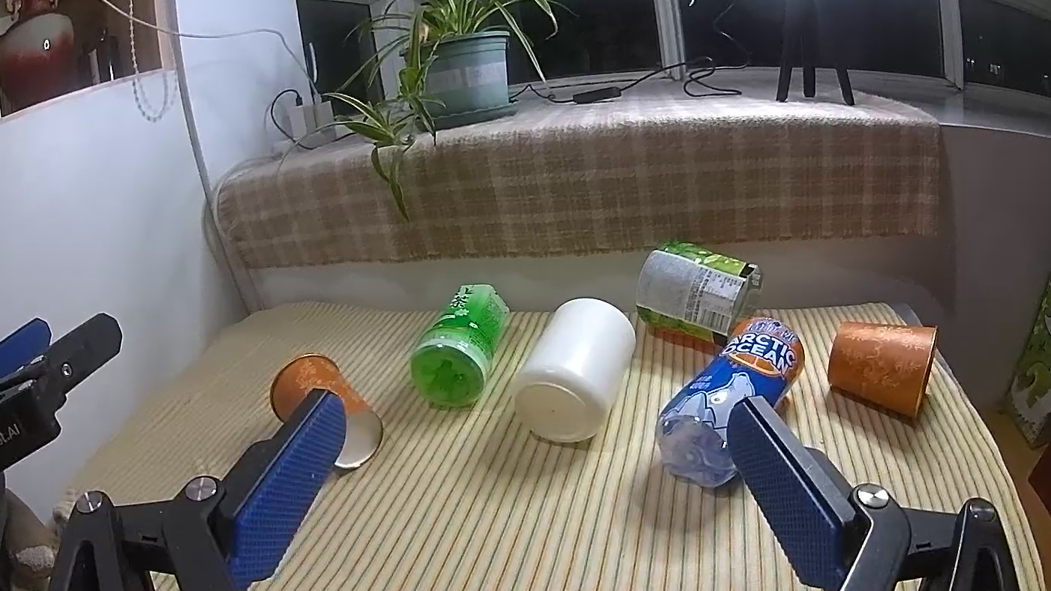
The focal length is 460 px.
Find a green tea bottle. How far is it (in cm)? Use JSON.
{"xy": [458, 346], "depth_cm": 35.7}
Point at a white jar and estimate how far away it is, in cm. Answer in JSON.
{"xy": [576, 371], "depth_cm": 30.4}
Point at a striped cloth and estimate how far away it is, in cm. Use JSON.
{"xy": [530, 562], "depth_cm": 23.2}
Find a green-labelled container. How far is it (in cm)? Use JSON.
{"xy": [698, 292], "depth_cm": 37.5}
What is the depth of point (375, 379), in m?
0.431
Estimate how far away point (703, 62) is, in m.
1.102
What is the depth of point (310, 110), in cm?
73.0
